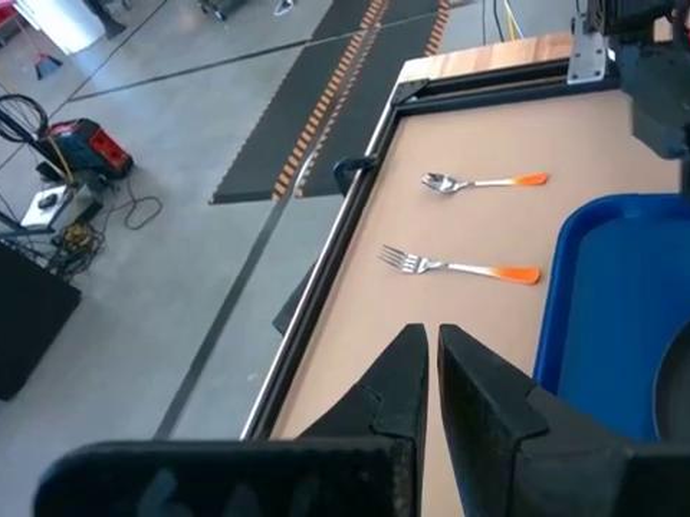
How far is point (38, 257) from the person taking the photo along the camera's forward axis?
2.668 metres

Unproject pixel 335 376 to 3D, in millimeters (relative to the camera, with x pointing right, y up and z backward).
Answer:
(-11, -153, -604)

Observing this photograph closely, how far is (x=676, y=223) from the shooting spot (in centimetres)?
51.7

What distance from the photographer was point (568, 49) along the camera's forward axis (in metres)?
0.873

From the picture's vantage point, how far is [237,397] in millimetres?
1565

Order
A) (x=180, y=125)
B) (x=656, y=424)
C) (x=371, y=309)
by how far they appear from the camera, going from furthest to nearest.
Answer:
(x=180, y=125) > (x=371, y=309) > (x=656, y=424)

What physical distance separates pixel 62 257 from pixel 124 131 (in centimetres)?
124.6

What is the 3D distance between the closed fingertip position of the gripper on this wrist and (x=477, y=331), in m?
0.479

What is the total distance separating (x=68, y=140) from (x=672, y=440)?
317.9 cm

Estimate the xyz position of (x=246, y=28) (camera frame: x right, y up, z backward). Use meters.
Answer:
(-0.782, 1.858, -3.835)

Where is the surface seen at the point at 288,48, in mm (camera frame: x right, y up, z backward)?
(-382, 1447, -3251)

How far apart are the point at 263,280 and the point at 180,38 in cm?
342.6

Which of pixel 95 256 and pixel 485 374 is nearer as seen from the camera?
pixel 485 374

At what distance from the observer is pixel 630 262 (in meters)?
0.512

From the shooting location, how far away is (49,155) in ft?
9.579

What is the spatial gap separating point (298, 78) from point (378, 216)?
235.9cm

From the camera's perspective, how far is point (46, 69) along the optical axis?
4.637m

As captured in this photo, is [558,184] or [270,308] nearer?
[558,184]

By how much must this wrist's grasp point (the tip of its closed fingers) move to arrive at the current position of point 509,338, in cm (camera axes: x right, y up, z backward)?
(17.4, -7.4, -42.5)

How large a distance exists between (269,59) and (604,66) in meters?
2.827

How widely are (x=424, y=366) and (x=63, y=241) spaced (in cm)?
297.0

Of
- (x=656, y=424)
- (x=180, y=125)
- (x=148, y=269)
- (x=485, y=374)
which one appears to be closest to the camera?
(x=485, y=374)

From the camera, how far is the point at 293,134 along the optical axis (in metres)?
2.468

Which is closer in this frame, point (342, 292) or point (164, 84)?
point (342, 292)

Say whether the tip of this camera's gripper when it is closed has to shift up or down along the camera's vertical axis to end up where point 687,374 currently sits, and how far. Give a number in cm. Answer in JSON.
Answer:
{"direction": "down", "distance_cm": 8.8}

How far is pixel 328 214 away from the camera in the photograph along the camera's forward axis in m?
1.951

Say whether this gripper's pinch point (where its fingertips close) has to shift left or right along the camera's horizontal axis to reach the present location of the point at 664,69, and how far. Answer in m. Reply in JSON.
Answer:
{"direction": "right", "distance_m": 0.234}
